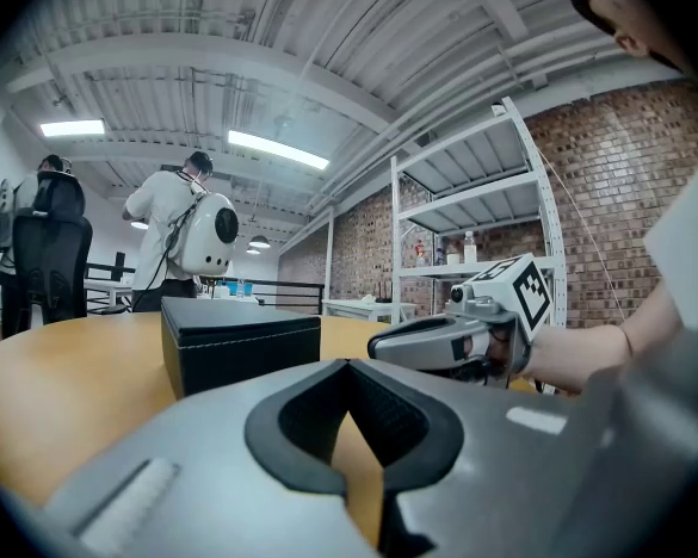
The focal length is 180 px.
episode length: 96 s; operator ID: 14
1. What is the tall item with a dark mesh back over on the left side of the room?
An office chair
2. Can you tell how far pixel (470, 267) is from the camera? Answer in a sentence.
Along the camera's viewing axis, pixel (470, 267) is 0.883 meters out.
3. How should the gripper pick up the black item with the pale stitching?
Grip it gently by its opposite sides so the stitched covering isn't scuffed or dented.
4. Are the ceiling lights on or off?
The ceiling lights are on.
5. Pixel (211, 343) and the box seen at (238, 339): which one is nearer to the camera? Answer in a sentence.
Pixel (211, 343) and the box seen at (238, 339) differ in depth, and the closer of them is pixel (211, 343).
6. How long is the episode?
The episode is 96 seconds long.
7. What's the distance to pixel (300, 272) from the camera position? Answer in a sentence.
The distance between the lens and pixel (300, 272) is 4.816 meters.
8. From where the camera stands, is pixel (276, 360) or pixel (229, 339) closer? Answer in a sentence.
In this photo, of pixel (276, 360) and pixel (229, 339), the one closer to the camera is pixel (229, 339).
